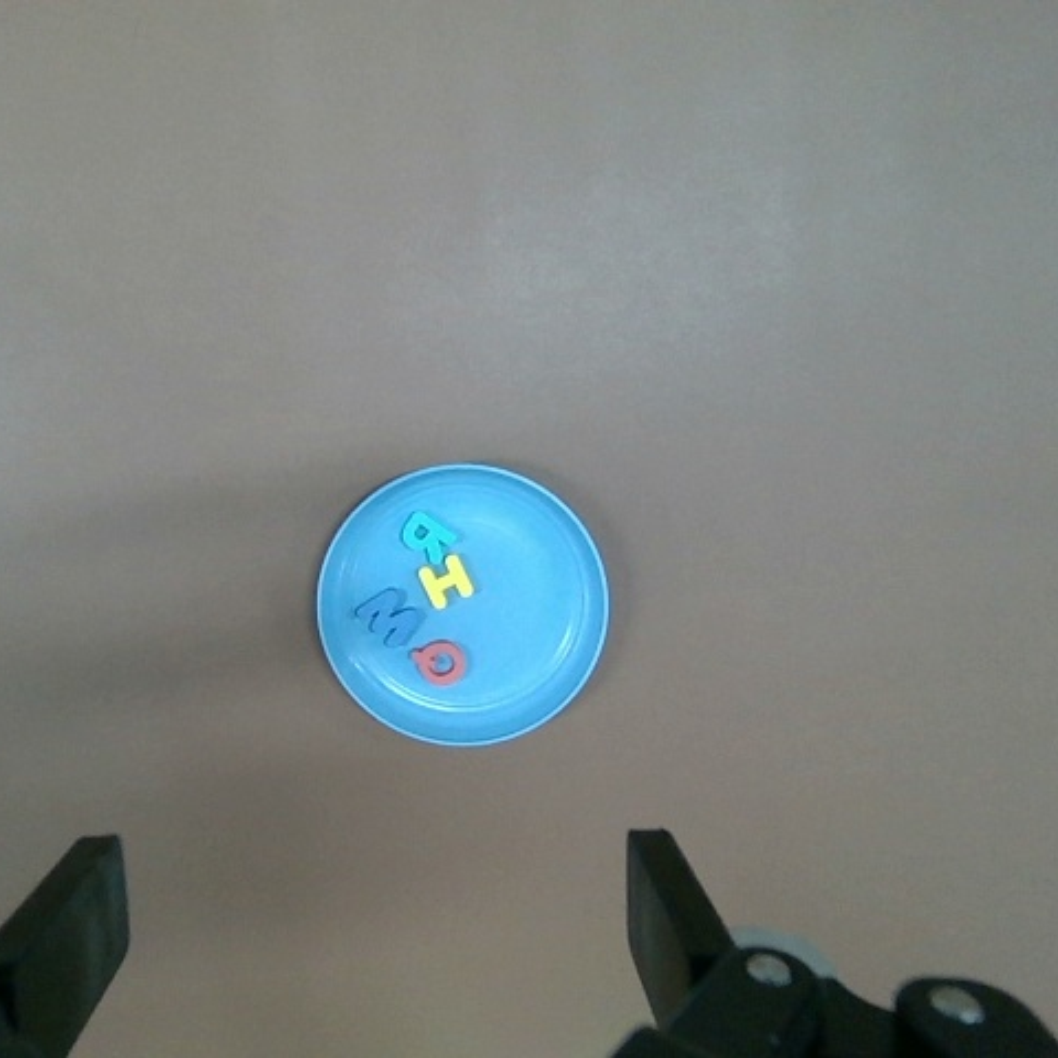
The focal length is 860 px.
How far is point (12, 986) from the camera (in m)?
0.111
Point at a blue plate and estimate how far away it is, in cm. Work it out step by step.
Position in the image: (461, 589)
Edges: (318, 605), (607, 605)
Apparent span = 607 - 318 = 289 px
True span: about 19.6 cm
Distance = focal length * true span / apparent span = 860 * 19.6 / 289 = 58.3 cm
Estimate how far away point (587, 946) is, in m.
0.647
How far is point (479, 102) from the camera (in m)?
0.540
